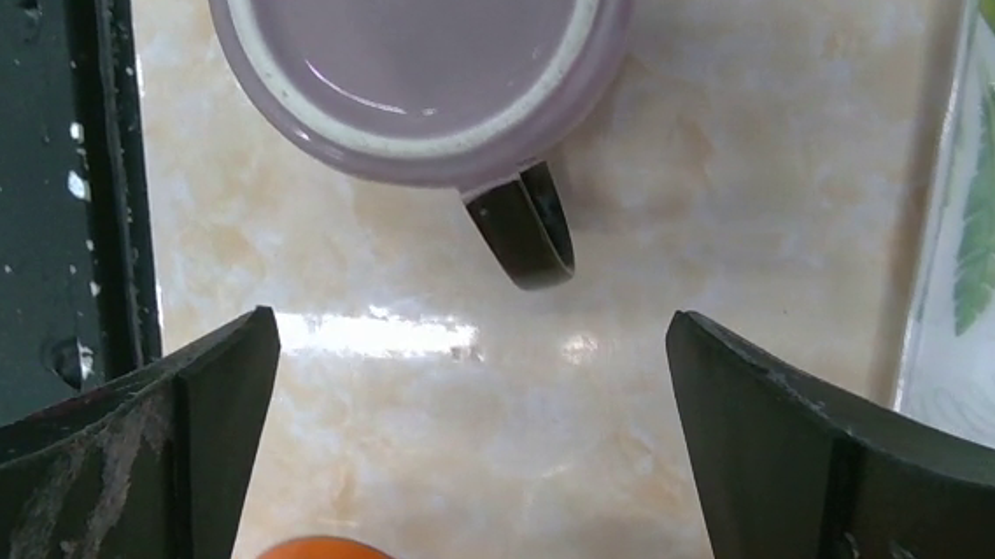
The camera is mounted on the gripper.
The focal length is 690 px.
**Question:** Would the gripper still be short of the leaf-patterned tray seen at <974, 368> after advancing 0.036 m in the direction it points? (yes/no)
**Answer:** no

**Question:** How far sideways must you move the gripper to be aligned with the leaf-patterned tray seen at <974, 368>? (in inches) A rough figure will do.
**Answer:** 6 to the right

